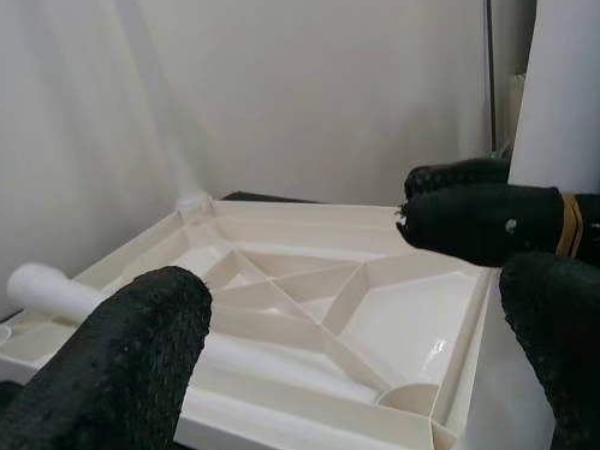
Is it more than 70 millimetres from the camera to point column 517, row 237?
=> Yes
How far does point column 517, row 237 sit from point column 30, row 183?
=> ~618 millimetres
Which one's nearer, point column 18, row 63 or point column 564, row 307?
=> Point column 564, row 307
